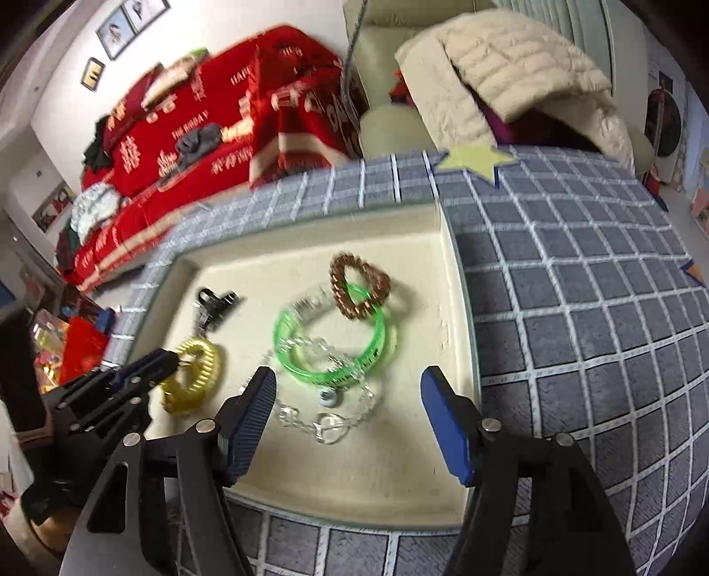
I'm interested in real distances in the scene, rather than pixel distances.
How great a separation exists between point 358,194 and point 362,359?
0.650ft

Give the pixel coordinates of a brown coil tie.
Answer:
[339,288]

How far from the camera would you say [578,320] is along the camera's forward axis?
136 millimetres

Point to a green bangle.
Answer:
[284,341]

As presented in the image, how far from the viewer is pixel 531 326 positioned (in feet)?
0.485

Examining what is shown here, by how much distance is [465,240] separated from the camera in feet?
0.670

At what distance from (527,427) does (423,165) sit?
0.284 m

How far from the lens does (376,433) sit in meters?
0.142

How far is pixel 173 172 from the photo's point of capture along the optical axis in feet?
3.621

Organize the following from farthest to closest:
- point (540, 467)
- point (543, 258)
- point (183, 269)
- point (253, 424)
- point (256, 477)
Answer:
1. point (183, 269)
2. point (543, 258)
3. point (256, 477)
4. point (253, 424)
5. point (540, 467)

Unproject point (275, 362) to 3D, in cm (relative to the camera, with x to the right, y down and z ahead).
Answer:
(-5.1, 4.3, 18.8)

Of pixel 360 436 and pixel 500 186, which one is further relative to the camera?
pixel 500 186

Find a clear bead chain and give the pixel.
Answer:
(310,426)

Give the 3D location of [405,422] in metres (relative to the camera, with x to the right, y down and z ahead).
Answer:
(0.033, 0.067, 0.141)

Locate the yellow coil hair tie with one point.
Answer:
(202,372)

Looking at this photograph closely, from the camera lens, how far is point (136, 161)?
1.298 metres

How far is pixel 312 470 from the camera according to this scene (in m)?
0.138

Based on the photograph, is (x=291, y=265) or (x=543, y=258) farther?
(x=291, y=265)

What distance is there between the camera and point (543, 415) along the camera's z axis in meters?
0.115

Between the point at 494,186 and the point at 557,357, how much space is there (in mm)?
185

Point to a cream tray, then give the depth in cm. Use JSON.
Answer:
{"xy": [386, 465], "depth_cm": 13.0}

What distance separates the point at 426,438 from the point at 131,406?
0.576 feet
